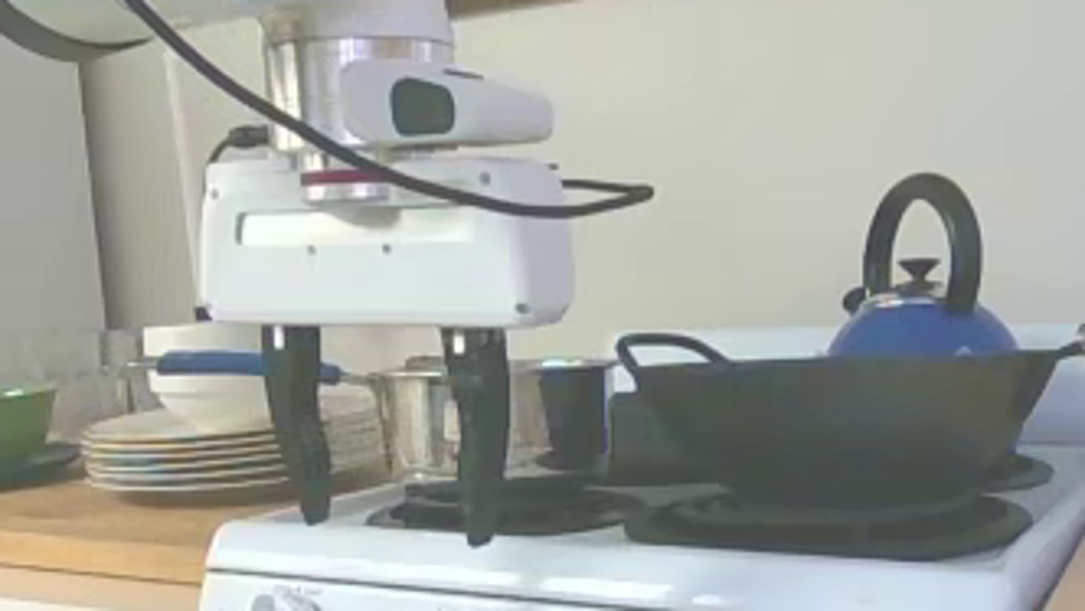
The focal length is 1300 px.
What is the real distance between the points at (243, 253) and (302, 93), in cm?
10.0
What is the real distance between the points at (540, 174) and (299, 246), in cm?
12.8
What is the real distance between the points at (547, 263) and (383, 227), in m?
0.083
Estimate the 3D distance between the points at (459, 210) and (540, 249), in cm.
4.2
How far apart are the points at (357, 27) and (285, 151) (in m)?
0.064
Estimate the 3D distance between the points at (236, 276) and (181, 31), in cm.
13.2
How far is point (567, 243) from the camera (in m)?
0.565
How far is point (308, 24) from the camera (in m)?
0.547
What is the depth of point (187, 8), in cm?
49.8
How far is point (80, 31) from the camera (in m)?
0.537
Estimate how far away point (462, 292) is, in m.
0.561
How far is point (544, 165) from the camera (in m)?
0.564
